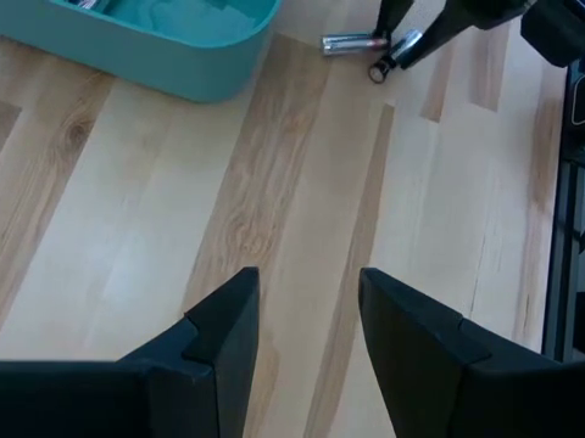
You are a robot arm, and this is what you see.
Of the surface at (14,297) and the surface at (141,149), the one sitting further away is the surface at (141,149).
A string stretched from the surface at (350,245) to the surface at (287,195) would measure 5.2 cm.
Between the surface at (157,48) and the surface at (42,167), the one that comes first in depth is the surface at (157,48).
